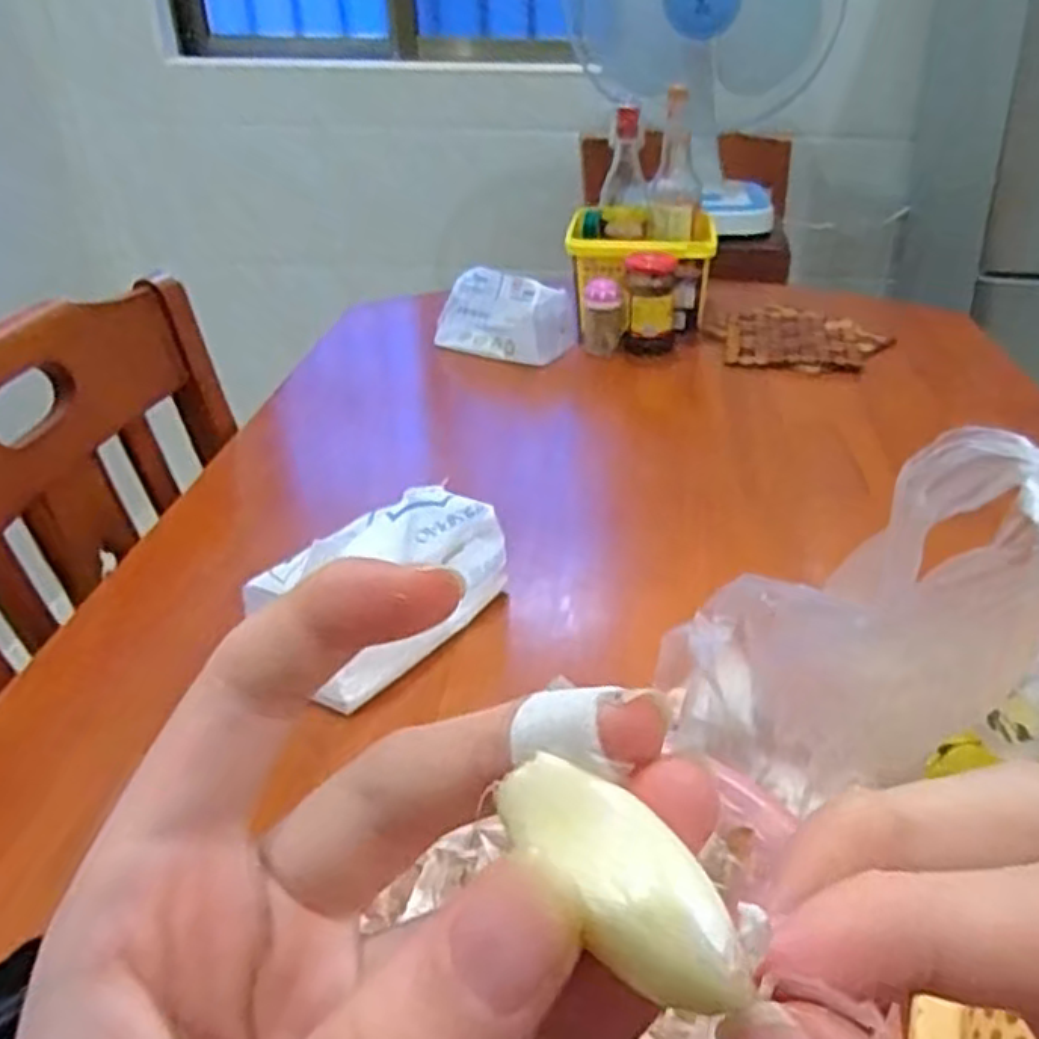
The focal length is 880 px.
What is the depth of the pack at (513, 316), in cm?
109.5
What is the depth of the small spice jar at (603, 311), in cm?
110.6
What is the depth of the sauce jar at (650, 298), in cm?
108.7
